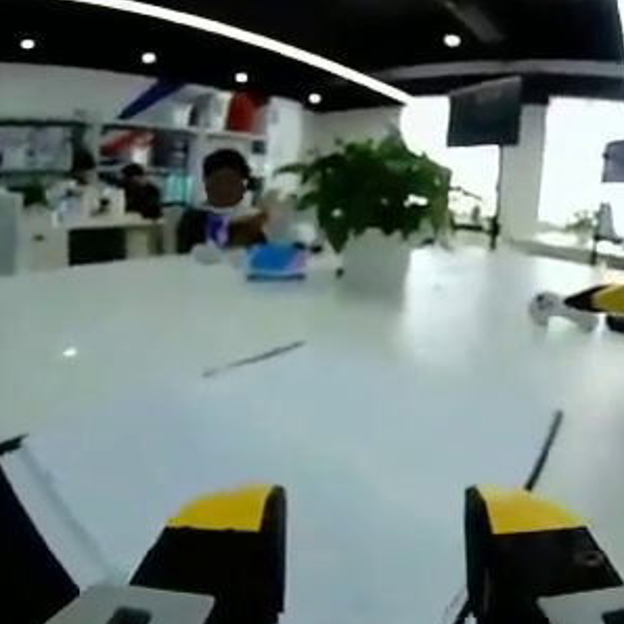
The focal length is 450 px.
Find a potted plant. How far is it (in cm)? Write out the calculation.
Position in the image: (377, 195)
Opposite edges: (325, 238), (443, 167)
Size in the image = sqrt((443 - 325)^2 + (238 - 167)^2) = 138 px
Physical size: about 25.6 cm
Depth = focal length * physical size / size in the image = 450 * 25.6 / 138 = 83.5 cm
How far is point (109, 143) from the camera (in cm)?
415.0
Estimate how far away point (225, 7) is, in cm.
353.6
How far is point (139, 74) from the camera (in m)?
4.554
